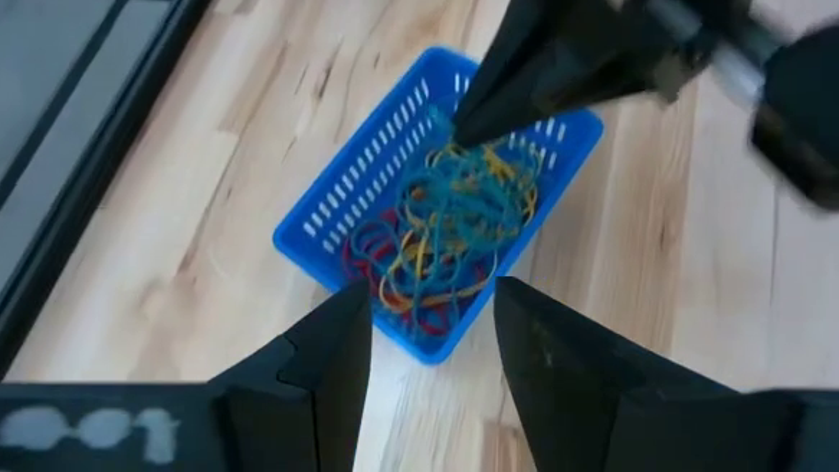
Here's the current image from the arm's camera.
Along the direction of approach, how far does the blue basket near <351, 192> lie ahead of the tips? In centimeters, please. 17.4 cm
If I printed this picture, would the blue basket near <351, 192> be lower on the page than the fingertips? No
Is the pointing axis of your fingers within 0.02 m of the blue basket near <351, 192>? No
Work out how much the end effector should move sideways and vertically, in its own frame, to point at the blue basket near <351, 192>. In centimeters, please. Left 3.7 cm, down 2.7 cm
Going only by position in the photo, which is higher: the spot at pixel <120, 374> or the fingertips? The fingertips
